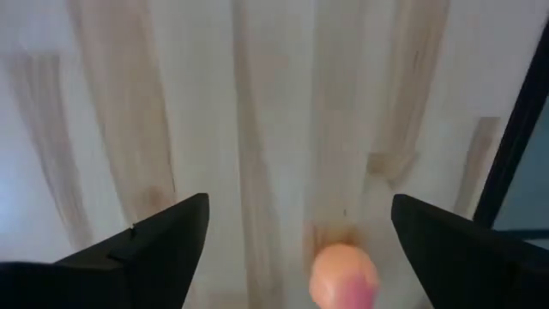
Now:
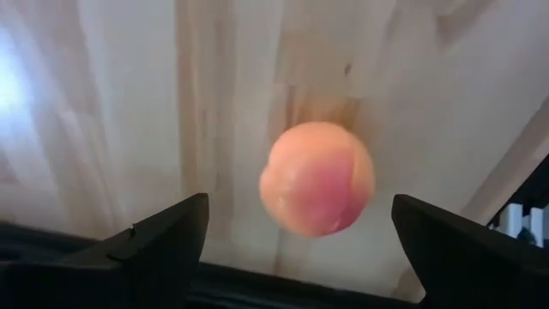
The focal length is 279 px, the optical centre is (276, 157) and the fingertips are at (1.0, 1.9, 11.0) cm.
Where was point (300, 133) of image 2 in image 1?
[327, 257]
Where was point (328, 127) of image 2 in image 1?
[343, 249]
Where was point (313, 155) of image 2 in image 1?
[341, 274]
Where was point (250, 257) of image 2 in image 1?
out of view
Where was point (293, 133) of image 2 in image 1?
[323, 257]
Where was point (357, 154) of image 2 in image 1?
[364, 264]
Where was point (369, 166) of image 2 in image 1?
[373, 268]
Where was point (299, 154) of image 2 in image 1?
[332, 275]
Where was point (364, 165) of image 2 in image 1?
[370, 269]
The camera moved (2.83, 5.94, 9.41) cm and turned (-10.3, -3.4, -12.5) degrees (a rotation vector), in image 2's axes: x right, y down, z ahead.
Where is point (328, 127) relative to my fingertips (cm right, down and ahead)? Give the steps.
Match in image 1: (343, 249)
Lens distortion: small
Without the rotation = (343, 249) rotated by (10.3, 3.4, 12.5) degrees = (342, 211)
Parallax in y = 211 - 127 = 84 px
Pixels from centre = 211 - 157 = 54 px
Depth = (focal length * move down - pixels from centre * move ahead) / parallax = (279 * 5.94 - 54 * 9.41) / 84 = (1657.26 - 508.14) / 84 = 1149.12 / 84 = 13.7 cm
Right of the camera = (x - centre x) * depth / focal length = (328 - 276) * 13.7 / 279 = 2.6 cm
Down from the camera = (y - centre y) * depth / focal length = (127 - 157) * 13.7 / 279 = -1.5 cm
From the fingertips = (right, down, depth) - fingertips = (2.6, -1.5, 13.7) - (1.0, 1.9, 11.0) = (1.6, -3.4, 2.7) cm
Between the fingers? no
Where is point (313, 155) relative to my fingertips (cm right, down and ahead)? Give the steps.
Match in image 1: (341, 274)
Lens distortion: small
Without the rotation = (341, 274) rotated by (10.3, 3.4, 12.5) degrees = (334, 232)
Parallax in y = 232 - 155 = 77 px
Pixels from centre = 232 - 157 = 75 px
Depth = (focal length * move down - pixels from centre * move ahead) / parallax = (279 * 5.94 - 75 * 9.41) / 77 = (1657.26 - 705.75) / 77 = 951.51 / 77 = 12.4 cm
Right of the camera = (x - centre x) * depth / focal length = (313 - 276) * 12.4 / 279 = 1.6 cm
Down from the camera = (y - centre y) * depth / focal length = (155 - 157) * 12.4 / 279 = -0.1 cm
From the fingertips = (right, down, depth) - fingertips = (1.6, -0.1, 12.4) - (1.0, 1.9, 11.0) = (0.6, -2.0, 1.4) cm
Between the fingers? no
